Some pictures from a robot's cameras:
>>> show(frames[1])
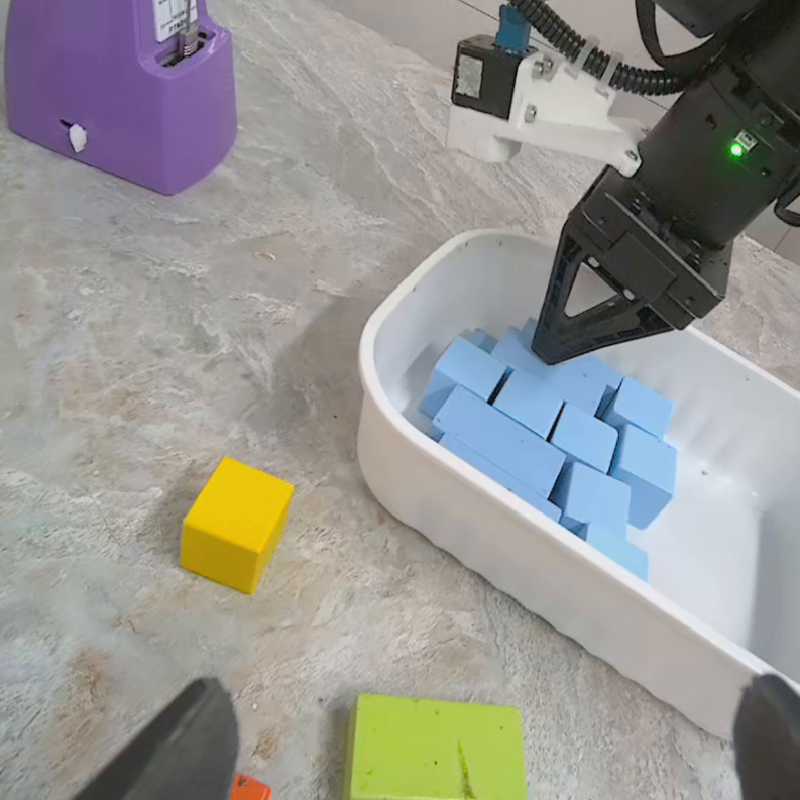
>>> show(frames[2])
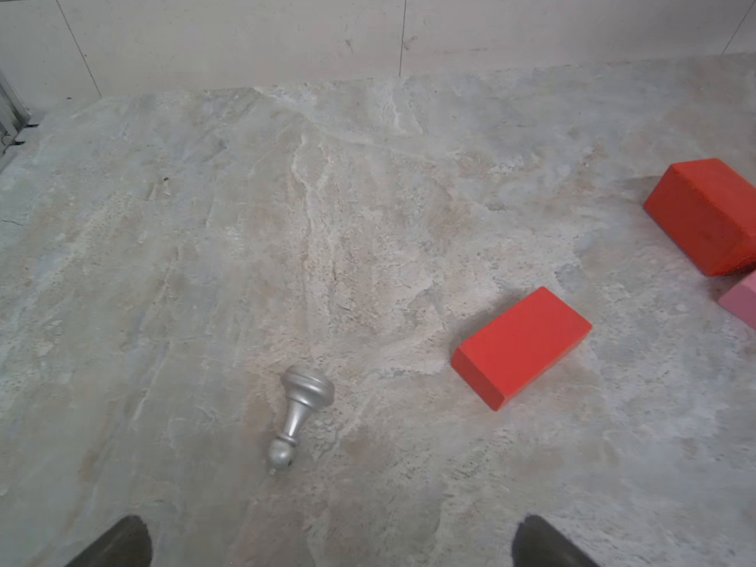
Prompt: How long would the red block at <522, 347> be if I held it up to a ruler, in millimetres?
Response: I'd guess 60 mm.

